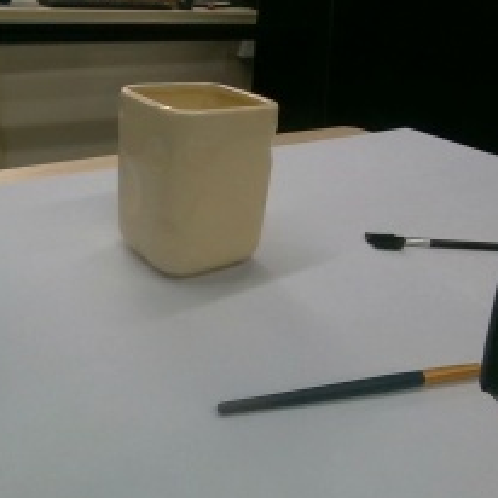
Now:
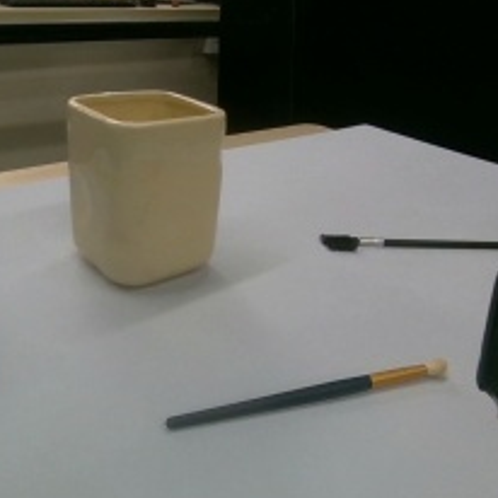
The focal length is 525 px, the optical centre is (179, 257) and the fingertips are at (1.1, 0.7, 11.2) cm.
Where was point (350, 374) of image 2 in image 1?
[402, 370]
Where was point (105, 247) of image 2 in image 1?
[152, 237]
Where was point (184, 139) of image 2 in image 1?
[238, 128]
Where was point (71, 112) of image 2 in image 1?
[124, 100]
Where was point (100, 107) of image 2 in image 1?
[154, 96]
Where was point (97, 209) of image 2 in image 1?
[147, 198]
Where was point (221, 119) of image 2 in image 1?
[273, 110]
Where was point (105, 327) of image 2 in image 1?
[151, 315]
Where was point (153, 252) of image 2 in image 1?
[200, 243]
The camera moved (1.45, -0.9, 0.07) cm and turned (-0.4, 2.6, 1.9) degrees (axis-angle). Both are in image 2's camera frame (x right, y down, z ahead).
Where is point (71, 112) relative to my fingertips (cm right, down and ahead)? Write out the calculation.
In image 1: (124, 100)
Lens distortion: small
With the camera's turn undone = (124, 100) rotated by (0.4, -2.6, -1.9) degrees = (94, 97)
Parallax in x = 94 - 71 = 23 px
Pixels from centre = 94 - 179 = -85 px
Depth = (focal length × move right - pixels from centre × move ahead) / parallax = (525 × 1.45 - (-85) × 0.07) / 23 = (761.25 - (-5.95)) / 23 = 767.2 / 23 = 33.4 cm
Right of the camera = (x - centre x) × depth / focal length = (71 - 179) × 33.4 / 525 = -6.9 cm
Down from the camera = (y - centre y) × depth / focal length = (112 - 257) × 33.4 / 525 = -9.2 cm
From the fingertips = (right, down, depth) - fingertips = (-6.9, -9.2, 33.4) - (1.1, 0.7, 11.2) = (-8.0, -9.9, 22.2) cm
Would the fingertips close on that exact spot? no
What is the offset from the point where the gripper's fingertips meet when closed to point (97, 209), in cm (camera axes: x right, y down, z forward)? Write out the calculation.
In image 1: (147, 198)
Lens distortion: small
With the camera's turn undone = (147, 198) rotated by (0.4, -2.6, -1.9) degrees = (121, 196)
Parallax in x = 121 - 97 = 24 px
Pixels from centre = 121 - 179 = -58 px
Depth = (focal length × move right - pixels from centre × move ahead) / parallax = (525 × 1.45 - (-58) × 0.07) / 24 = (761.25 - (-4.06)) / 24 = 765.31 / 24 = 31.9 cm
Right of the camera = (x - centre x) × depth / focal length = (97 - 179) × 31.9 / 525 = -5.0 cm
Down from the camera = (y - centre y) × depth / focal length = (209 - 257) × 31.9 / 525 = -2.9 cm
From the fingertips = (right, down, depth) - fingertips = (-5.0, -2.9, 31.9) - (1.1, 0.7, 11.2) = (-6.1, -3.6, 20.7) cm
Would the fingertips close on that exact spot? no
